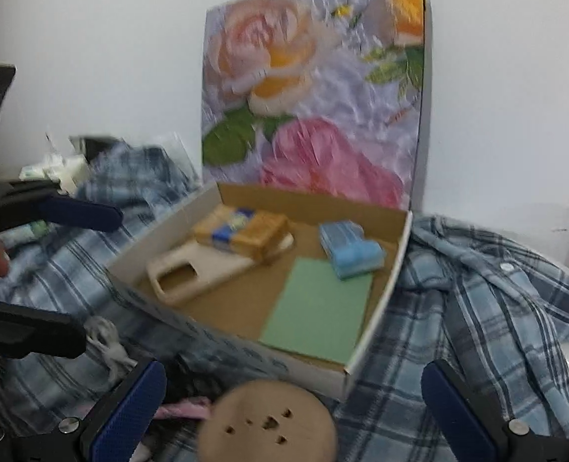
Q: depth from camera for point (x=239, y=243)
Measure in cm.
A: approx. 27.6 cm
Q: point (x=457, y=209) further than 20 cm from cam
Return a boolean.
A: true
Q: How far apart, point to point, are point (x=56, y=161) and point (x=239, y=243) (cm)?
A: approx. 51.7 cm
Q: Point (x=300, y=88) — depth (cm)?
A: approx. 31.5 cm
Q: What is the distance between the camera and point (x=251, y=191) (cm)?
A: approx. 35.2 cm
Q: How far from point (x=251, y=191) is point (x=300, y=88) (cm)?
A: approx. 13.2 cm
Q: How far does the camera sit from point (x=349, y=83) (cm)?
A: approx. 28.4 cm
